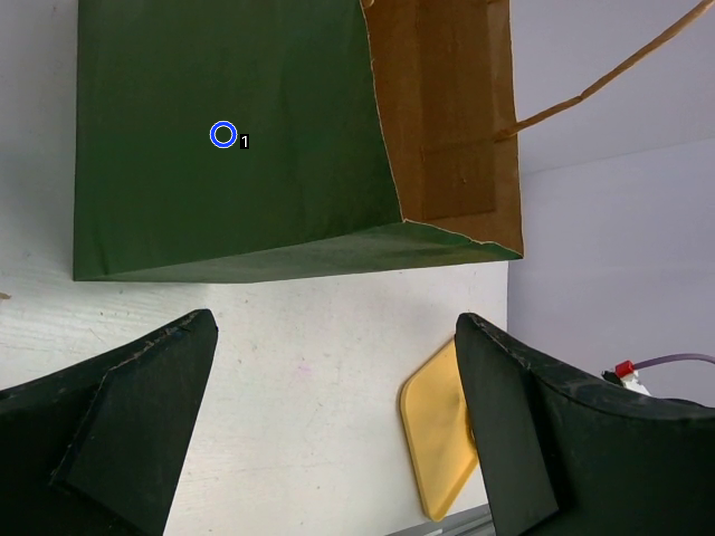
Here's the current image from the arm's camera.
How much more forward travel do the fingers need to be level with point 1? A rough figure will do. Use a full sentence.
Moving straight along its axis, the tool tip reaches the level of point 1 after 80 mm.
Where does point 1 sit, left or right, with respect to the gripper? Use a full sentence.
In this image, point 1 sits on the gripper's left.
